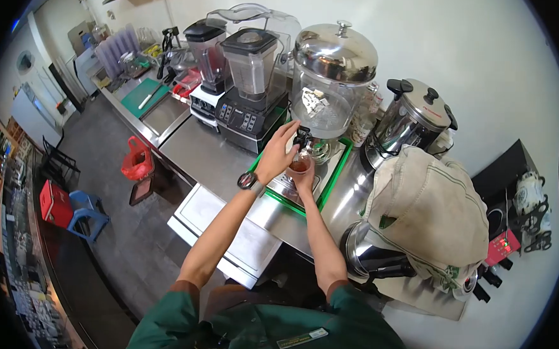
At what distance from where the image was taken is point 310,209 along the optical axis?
554 mm

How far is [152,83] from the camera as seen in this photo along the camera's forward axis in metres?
1.027

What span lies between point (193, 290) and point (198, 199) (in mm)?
537

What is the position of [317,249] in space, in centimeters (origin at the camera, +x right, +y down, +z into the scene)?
(9.7, 19.3, 46.8)

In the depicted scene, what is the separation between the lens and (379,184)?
13.17 inches

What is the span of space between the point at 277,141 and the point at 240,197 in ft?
0.490

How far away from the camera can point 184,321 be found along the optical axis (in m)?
0.198

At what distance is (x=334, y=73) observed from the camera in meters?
0.406

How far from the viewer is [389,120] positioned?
0.619 meters

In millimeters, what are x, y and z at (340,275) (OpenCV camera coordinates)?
(140, 232, 389)

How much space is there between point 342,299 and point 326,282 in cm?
8.5

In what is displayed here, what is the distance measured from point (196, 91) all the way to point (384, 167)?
31.18 inches

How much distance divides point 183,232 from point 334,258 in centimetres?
59.0

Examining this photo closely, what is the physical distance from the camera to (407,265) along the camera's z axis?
1.011 ft

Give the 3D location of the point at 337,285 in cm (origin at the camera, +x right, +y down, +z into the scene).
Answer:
(12.7, 24.0, 36.0)

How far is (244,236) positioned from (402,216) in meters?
0.575

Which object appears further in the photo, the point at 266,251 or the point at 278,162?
the point at 266,251

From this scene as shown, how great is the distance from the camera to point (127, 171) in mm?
1097

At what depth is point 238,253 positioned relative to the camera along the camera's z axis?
0.683 m
